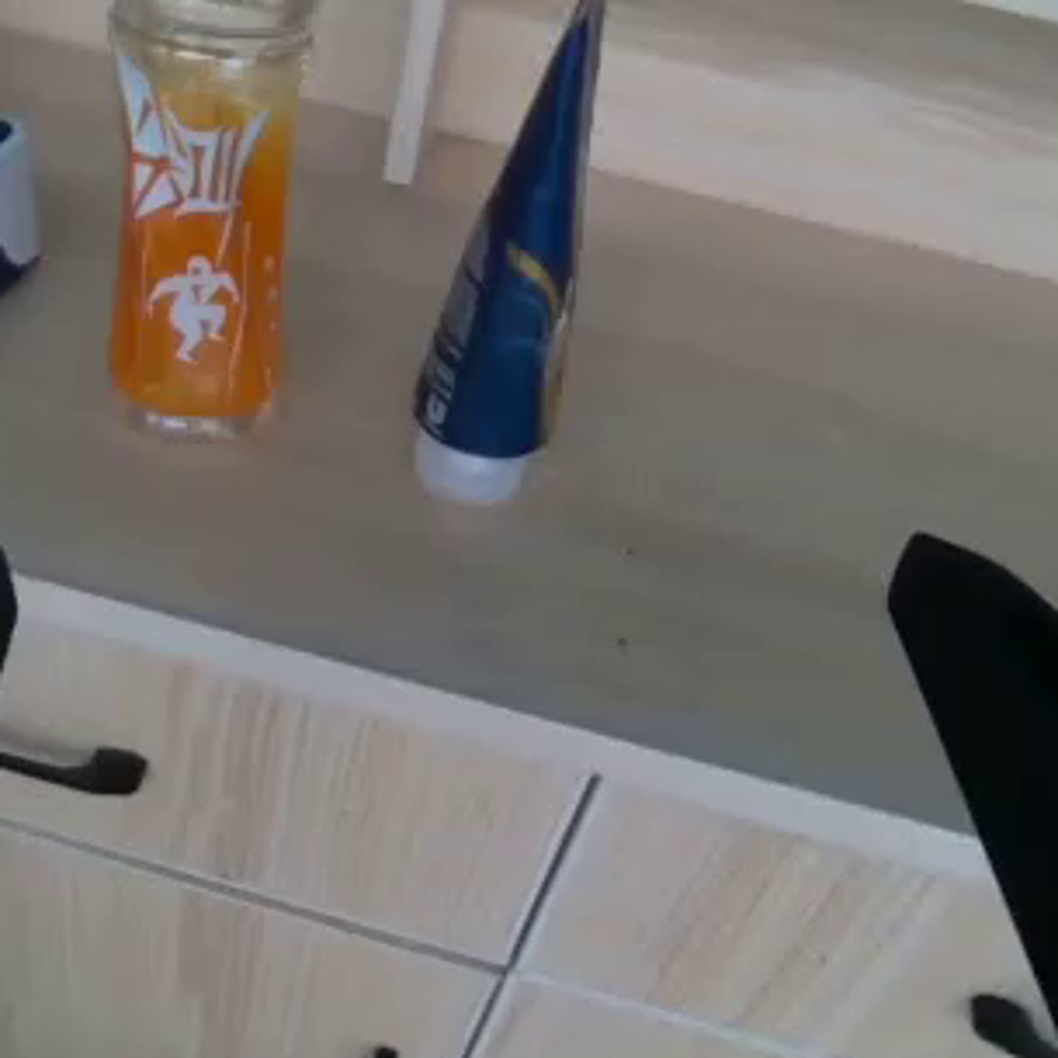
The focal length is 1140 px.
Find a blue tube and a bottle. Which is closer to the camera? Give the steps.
Blue tube: at (487, 400), depth: about 41.7 cm
Bottle: at (209, 53), depth: about 35.1 cm
Depths: 35.1 < 41.7
Answer: bottle
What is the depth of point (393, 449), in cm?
48.9
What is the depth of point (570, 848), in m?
0.434
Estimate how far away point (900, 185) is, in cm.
69.9
